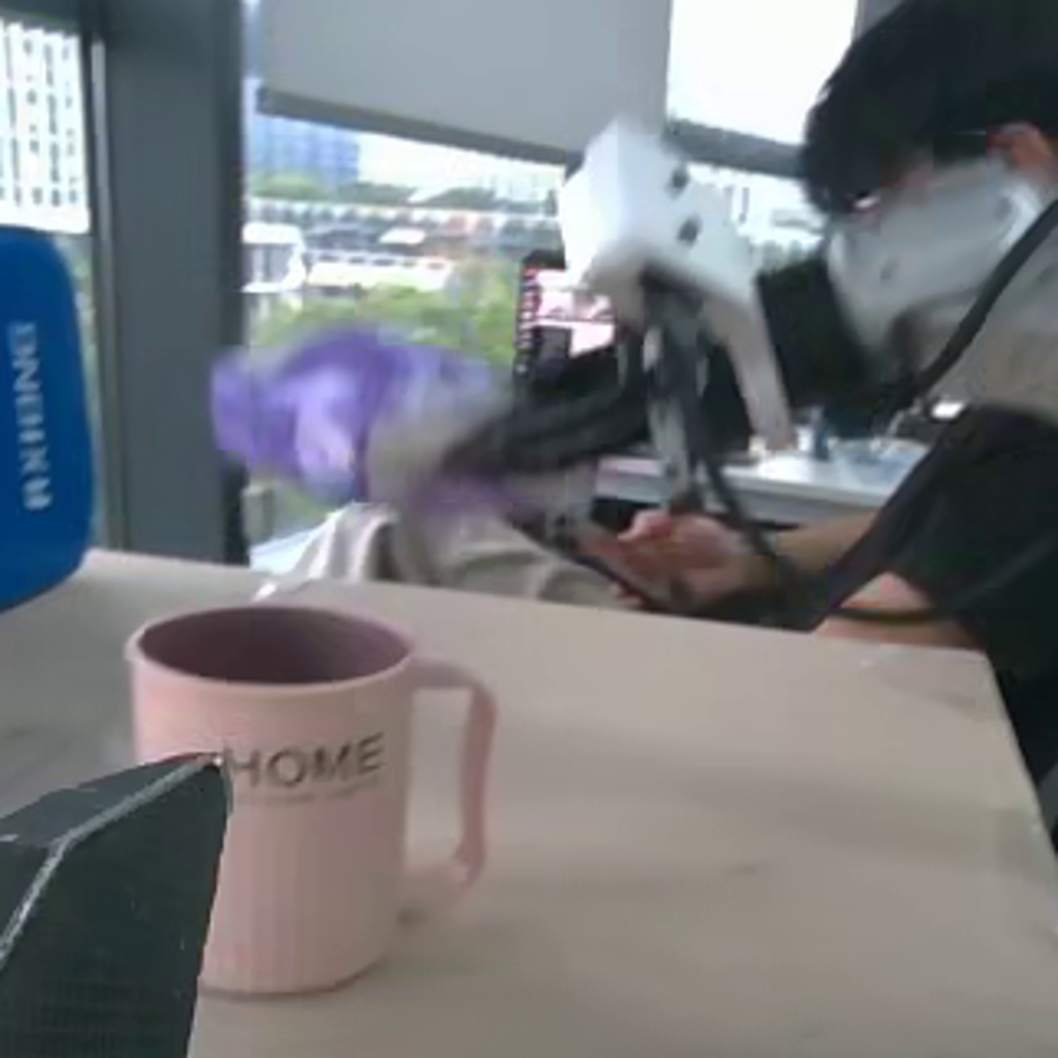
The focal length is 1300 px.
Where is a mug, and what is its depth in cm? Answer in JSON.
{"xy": [297, 694], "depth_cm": 31.1}
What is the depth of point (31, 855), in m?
0.07
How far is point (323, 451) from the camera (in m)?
0.40
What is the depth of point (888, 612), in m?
0.88
